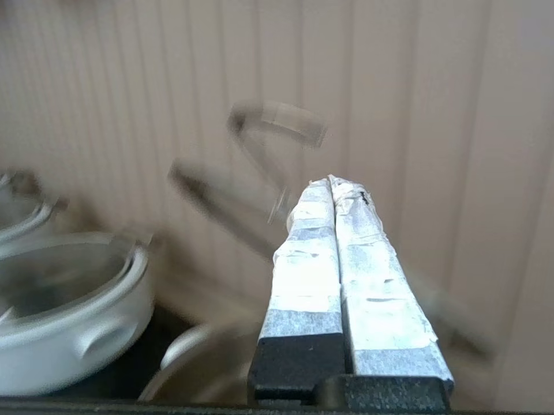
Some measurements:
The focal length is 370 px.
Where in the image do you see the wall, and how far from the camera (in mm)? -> (x=422, y=116), 406 millimeters
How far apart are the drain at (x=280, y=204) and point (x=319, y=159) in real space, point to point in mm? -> I can't find the drain in this picture.
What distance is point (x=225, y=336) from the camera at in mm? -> ~505 millimeters
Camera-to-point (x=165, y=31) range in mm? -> ~640 millimeters
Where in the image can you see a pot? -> (x=191, y=368)
